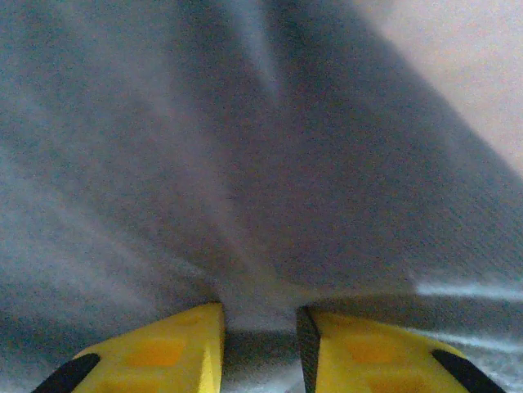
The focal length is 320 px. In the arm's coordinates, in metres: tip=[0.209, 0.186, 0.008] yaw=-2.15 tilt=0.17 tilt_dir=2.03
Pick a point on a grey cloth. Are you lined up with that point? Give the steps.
Grey cloth: pixel (251, 155)
Going straight down, the gripper lands at: (262, 318)
Error right in the picture ≈ -0.002 m
Error up in the picture ≈ 0.054 m
Picture right, in the arm's axes = (cos(yaw), sin(yaw)) = (cos(-2.15), sin(-2.15)) = (-0.547, -0.837)
Picture up, in the arm's axes = (-sin(yaw), cos(yaw)) = (0.837, -0.547)
Move = error right × picture right + error up × picture up = -0.002 × (-0.547, -0.837) + 0.054 × (0.837, -0.547) = (0.046, -0.028) m
New position = tip + move = (0.209, 0.186) + (0.046, -0.028) = (0.255, 0.158) m
Length of the move = √(0.046² + (-0.028)²) = 0.054 m
Lined up (within 0.02 m)? 0.054 ≥ 0.02, so no
